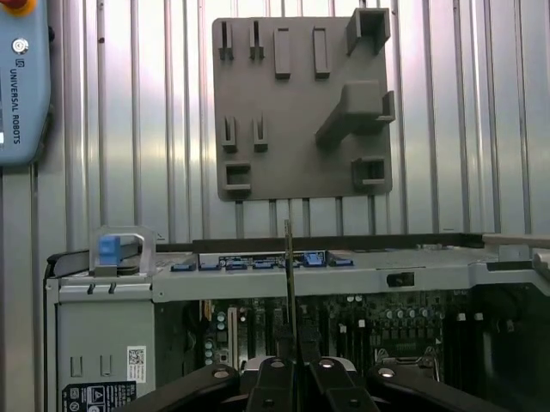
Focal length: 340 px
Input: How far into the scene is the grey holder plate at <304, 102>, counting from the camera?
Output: 40.2 cm
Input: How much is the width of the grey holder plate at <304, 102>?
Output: 20.2 cm
